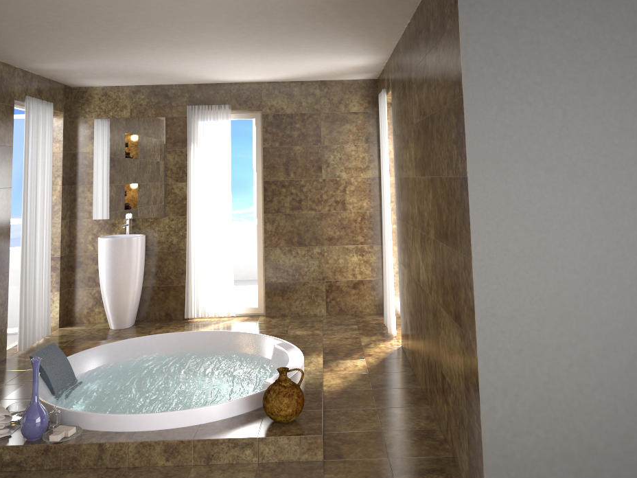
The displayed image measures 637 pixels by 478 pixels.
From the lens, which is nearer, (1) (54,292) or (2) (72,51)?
(2) (72,51)

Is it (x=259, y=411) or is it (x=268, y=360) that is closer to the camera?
(x=259, y=411)

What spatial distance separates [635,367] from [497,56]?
1.44m

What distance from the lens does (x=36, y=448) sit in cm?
336

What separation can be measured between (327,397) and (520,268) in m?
2.00

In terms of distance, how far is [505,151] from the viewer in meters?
2.57

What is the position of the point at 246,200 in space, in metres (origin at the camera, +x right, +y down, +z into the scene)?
(-2.69, -1.46, 22.50)

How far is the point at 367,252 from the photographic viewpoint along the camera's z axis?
647cm

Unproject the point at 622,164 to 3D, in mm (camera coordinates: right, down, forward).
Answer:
(1333, -322, 2578)

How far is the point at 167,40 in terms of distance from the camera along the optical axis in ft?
14.0

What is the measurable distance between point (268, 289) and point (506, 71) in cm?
439

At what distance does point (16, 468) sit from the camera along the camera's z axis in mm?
3367

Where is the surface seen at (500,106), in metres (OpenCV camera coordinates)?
(0.80, -0.58, 2.55)

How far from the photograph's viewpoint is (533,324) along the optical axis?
265cm

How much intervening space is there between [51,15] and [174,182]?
2.98 metres

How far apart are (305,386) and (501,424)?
162 cm

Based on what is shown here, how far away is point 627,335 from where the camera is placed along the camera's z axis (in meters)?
2.65

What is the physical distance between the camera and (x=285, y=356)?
14.8ft

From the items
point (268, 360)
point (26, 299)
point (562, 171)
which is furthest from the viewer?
point (26, 299)

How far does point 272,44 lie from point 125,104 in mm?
2539

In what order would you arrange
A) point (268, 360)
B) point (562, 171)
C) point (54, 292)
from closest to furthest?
point (562, 171) < point (268, 360) < point (54, 292)

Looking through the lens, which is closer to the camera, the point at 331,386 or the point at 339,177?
the point at 331,386

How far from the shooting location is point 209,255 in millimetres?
6479
